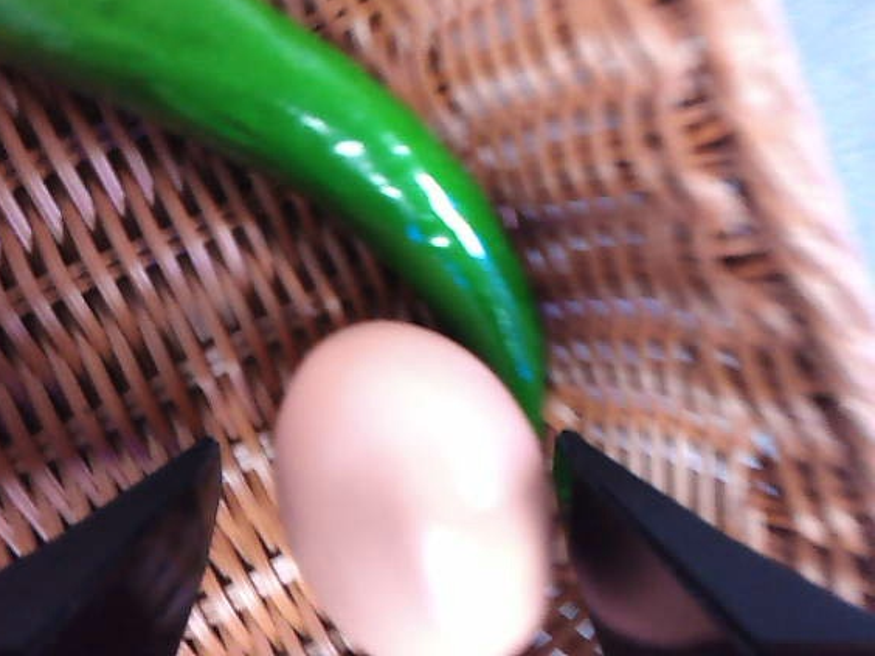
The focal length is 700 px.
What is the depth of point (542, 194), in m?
0.126
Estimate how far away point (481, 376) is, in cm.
11.5
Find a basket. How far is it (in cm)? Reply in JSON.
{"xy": [107, 295], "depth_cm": 12.7}
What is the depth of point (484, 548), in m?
0.104
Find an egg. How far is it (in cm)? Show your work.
Position in the image: (411, 484)
Edge pixels: (276, 488), (546, 488)
Size in pixels = 546 - 276 = 270 px
Physical size: about 4.4 cm
Depth = focal length * physical size / size in pixels = 700 * 4.4 / 270 = 11.4 cm
